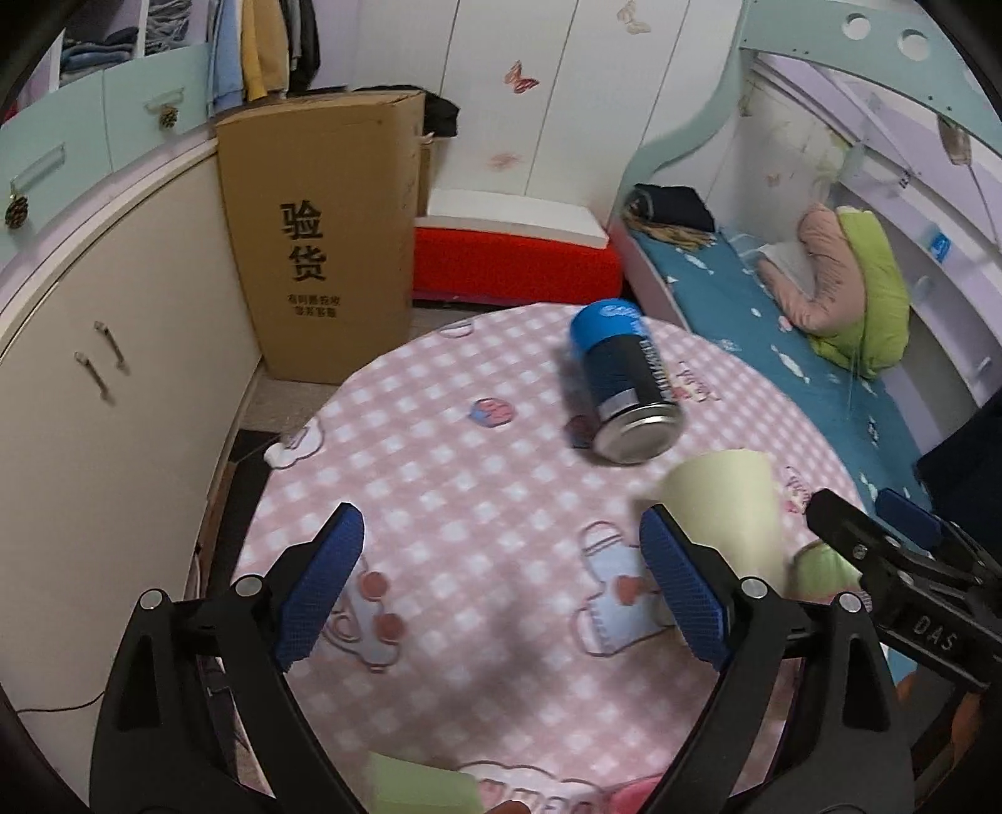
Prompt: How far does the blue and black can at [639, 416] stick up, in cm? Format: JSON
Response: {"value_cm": 6.5}

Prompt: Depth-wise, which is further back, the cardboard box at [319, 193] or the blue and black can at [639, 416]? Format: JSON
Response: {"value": "cardboard box"}

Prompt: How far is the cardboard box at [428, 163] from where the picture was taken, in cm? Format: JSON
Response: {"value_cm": 98.2}

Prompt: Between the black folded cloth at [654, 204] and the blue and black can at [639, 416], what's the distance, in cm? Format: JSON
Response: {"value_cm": 127.9}

